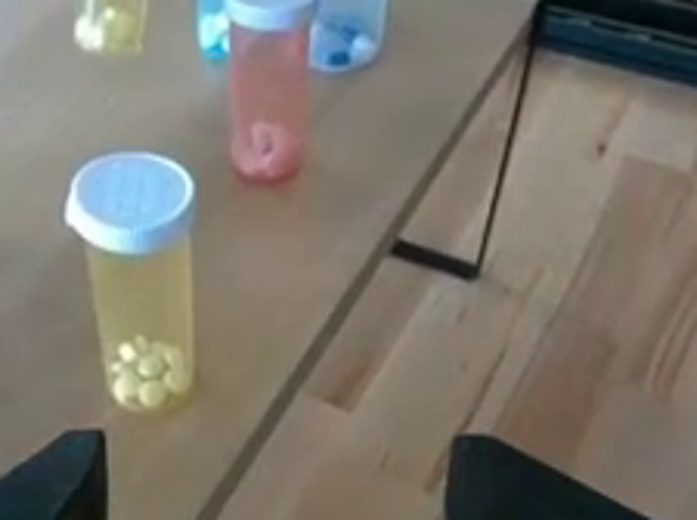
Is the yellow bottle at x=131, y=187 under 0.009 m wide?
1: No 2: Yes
1
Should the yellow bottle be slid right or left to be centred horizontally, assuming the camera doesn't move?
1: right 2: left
1
